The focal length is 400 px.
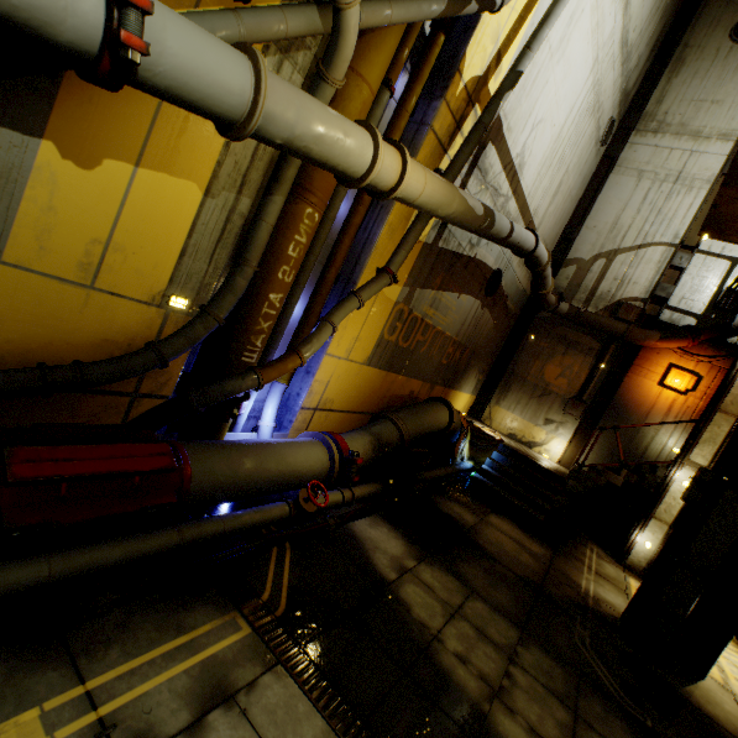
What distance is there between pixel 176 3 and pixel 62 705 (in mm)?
5122

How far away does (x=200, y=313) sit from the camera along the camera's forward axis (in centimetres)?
452

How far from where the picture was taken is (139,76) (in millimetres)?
2430

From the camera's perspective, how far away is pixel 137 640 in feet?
9.45

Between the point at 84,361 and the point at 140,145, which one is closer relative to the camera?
the point at 140,145

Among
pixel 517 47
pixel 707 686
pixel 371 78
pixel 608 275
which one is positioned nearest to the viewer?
pixel 371 78

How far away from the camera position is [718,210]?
28.1 ft

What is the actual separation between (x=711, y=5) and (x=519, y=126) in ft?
36.4

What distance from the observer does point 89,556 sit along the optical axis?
302cm

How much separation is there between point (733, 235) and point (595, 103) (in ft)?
17.3

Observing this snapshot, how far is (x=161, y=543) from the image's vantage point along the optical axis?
11.4 feet

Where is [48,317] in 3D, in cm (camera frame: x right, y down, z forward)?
(-287, -46, 357)

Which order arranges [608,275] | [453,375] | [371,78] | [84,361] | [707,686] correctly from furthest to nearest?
1. [608,275]
2. [453,375]
3. [707,686]
4. [371,78]
5. [84,361]

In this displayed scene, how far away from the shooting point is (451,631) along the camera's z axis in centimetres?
457

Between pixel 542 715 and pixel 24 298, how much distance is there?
20.5ft

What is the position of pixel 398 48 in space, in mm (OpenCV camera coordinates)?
(399, -4280, 5342)

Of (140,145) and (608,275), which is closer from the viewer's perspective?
(140,145)

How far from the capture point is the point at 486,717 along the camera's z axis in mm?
3627

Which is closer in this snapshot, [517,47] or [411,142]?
[411,142]

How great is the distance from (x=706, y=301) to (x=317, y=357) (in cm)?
1226

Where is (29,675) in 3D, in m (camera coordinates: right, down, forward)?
(-2.07, 1.87, 2.40)

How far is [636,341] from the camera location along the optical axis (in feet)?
39.6

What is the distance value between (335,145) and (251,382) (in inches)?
109
